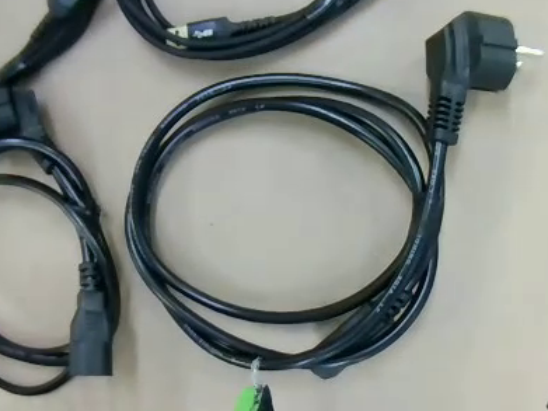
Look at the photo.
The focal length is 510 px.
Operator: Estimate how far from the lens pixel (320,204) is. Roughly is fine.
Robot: 10 in
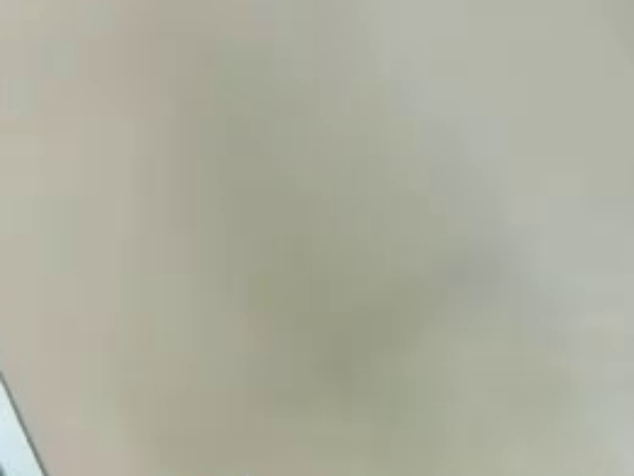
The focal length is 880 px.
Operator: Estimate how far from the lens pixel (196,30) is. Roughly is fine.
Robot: 14 in
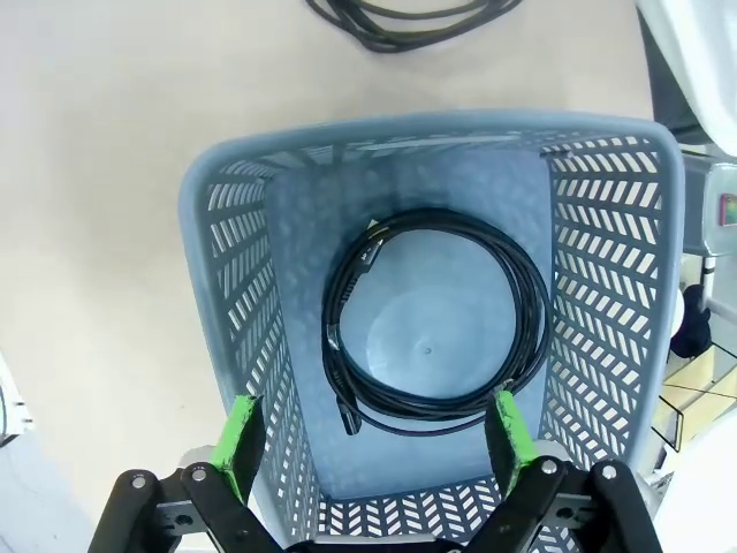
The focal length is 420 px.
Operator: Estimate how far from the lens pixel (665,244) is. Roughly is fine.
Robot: 7 in
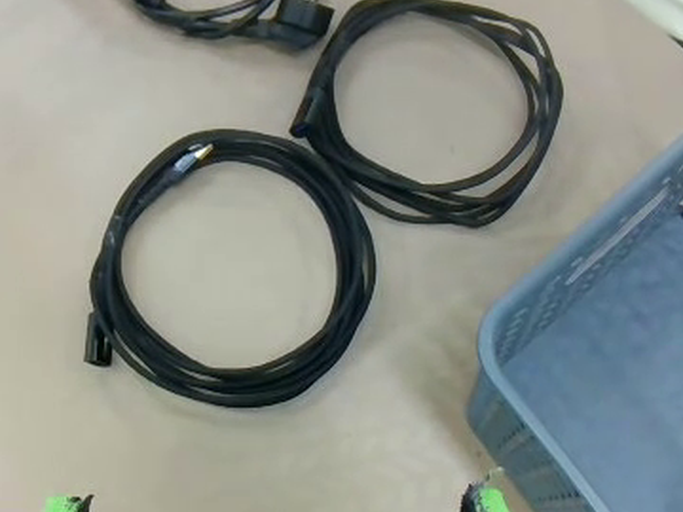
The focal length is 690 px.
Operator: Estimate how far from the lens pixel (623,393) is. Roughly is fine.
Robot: 14 in
